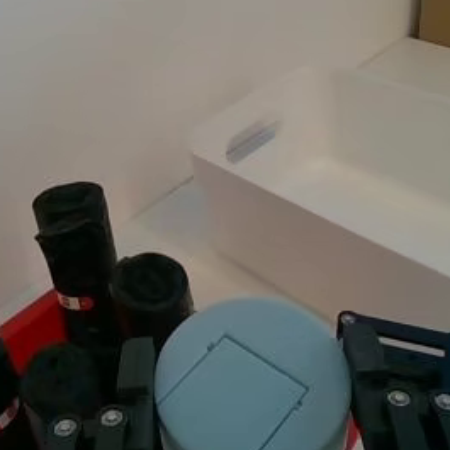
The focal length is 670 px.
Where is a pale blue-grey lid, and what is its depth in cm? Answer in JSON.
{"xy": [253, 405], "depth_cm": 16.2}
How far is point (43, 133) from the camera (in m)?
0.545
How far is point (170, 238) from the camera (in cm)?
62.5
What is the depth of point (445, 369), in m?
0.199
